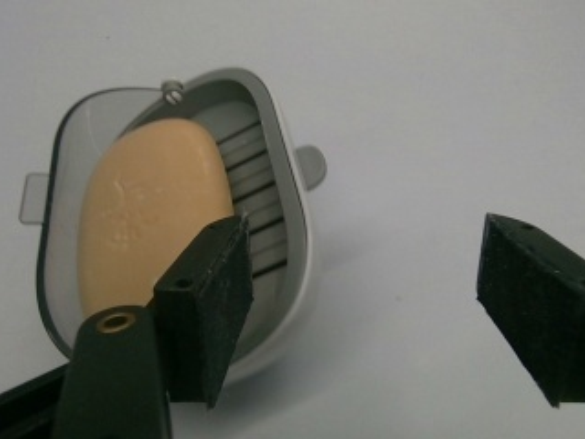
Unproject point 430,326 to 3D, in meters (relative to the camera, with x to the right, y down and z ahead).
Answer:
(0.062, 0.048, 0.173)

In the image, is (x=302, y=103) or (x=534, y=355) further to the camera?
(x=302, y=103)

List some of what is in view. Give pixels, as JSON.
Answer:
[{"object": "grey soap dish", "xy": [278, 196]}, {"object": "peach soap bar", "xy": [150, 211]}]

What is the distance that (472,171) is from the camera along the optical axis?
0.22 m

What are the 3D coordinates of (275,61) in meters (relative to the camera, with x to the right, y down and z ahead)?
(-0.011, -0.109, 0.274)

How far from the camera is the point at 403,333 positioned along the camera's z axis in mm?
171

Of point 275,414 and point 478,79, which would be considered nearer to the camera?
point 275,414

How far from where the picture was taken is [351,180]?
0.715ft

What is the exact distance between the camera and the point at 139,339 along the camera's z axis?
64 mm

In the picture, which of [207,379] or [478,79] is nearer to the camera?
[207,379]

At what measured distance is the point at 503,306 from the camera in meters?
0.08

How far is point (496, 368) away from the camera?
0.534ft

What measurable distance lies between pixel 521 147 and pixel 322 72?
0.14 meters

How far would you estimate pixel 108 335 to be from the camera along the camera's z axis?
0.214ft

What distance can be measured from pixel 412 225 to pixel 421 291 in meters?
0.04

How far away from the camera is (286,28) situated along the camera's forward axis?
29.7 cm

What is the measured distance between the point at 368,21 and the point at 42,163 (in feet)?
0.81

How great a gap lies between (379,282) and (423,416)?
0.06 m
